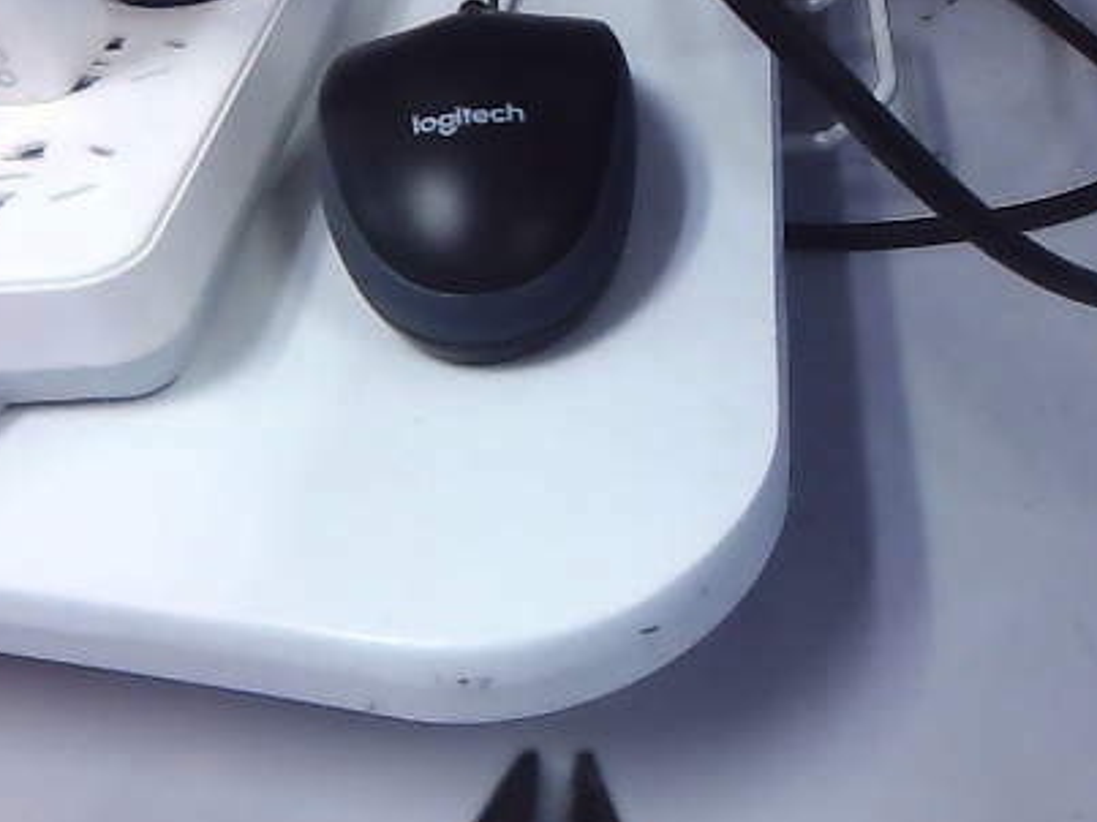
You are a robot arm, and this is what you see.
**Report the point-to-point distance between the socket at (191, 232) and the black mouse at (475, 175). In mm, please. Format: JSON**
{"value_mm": 51}

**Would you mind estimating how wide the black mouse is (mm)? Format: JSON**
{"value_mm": 56}

